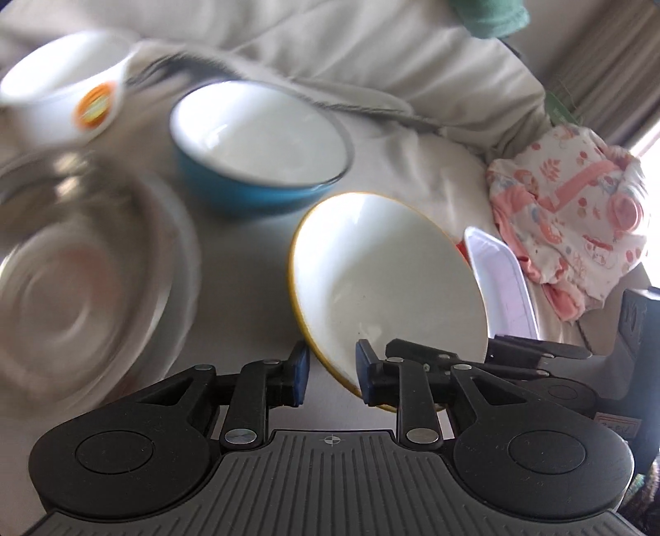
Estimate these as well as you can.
Looking at this photo, what's the depth of pixel x=450, y=190? In inches, please. Reply in plain English. In this image, the depth of pixel x=450, y=190 is roughly 16.9 inches.
Depth comparison between pixel x=444, y=168 and pixel x=425, y=225: which is farther? Reply in plain English. Of pixel x=444, y=168 and pixel x=425, y=225, the one sitting further away is pixel x=444, y=168.
How far off is pixel x=420, y=299 from whoever took this picture? In inches, please. Reply in plain English. The distance from the camera to pixel x=420, y=299 is 7.8 inches.
Depth of pixel x=480, y=181 from the viewer? In inches, please. Reply in plain English. Relative to the camera, pixel x=480, y=181 sits at a depth of 21.1 inches.
Need the closer of pixel x=198, y=379 and pixel x=217, y=516 to the camera. Reply in plain English. Of the two, pixel x=198, y=379 and pixel x=217, y=516, the one nearest the camera is pixel x=217, y=516.
Find the real distance, not the image one, between pixel x=425, y=225 and pixel x=450, y=190. In inches, please. Reply in plain English. Pixel x=425, y=225 and pixel x=450, y=190 are 10.6 inches apart.
